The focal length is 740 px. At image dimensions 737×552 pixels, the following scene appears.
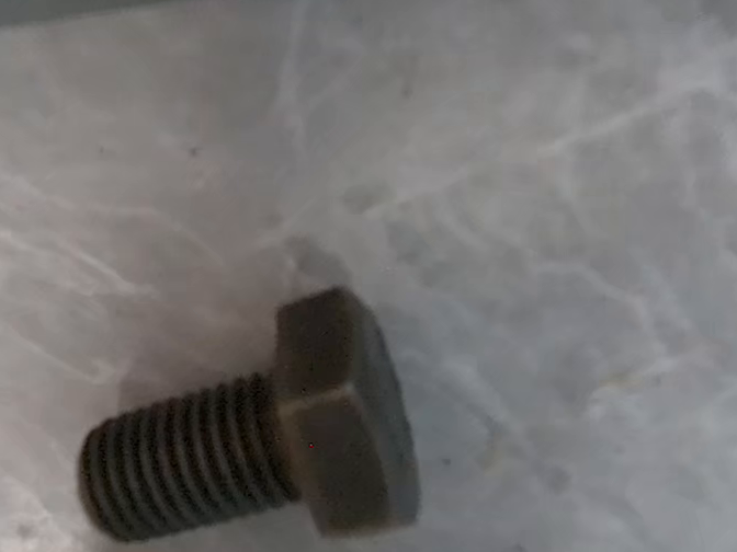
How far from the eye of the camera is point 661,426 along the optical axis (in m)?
0.090

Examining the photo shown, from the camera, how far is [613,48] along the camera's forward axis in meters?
0.084

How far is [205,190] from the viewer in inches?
3.20

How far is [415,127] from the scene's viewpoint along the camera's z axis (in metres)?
0.083

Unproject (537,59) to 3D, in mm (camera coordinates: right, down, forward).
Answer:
(16, -20, 83)

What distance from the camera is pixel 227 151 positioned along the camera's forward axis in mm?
81

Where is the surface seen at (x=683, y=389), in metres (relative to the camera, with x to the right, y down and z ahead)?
(0.034, 0.012, 0.089)

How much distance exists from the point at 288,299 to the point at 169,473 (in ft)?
0.076

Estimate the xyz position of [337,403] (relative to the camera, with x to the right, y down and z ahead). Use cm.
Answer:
(-0.3, 1.0, 6.3)

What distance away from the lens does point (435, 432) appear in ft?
0.287

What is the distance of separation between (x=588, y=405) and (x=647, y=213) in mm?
20

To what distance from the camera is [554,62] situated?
83 millimetres

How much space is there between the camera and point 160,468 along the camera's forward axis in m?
0.071

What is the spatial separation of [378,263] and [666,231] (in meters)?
0.030

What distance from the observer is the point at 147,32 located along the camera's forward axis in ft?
0.258

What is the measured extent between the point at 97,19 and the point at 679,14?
59 mm

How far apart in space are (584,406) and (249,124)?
0.048 metres

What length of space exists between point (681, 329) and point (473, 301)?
0.023 m
